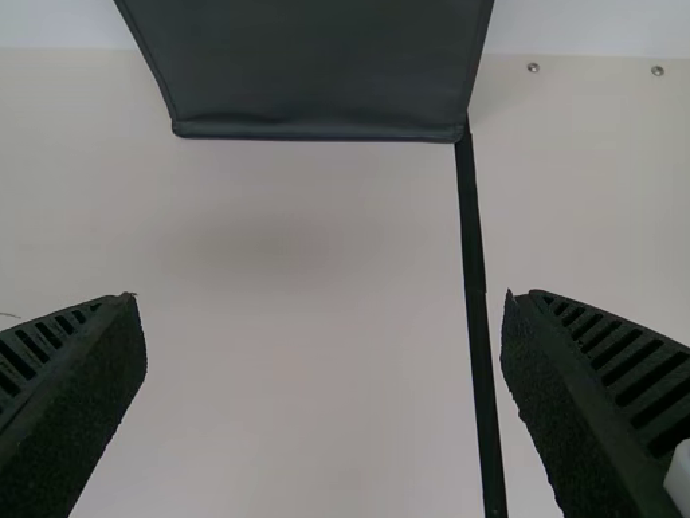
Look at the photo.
Measured from the camera, the farther of pixel (215,128) and pixel (87,466) is pixel (215,128).
From the lens, pixel (461,384) is about 426 mm away.
Seen from the camera, pixel (66,138) lies at a depth of 545 mm.
The distance between the camera and pixel (573,59) comes out to 585 mm.
Measured in 3D, the distance from pixel (40,350) to pixel (573,59) is 630 mm.
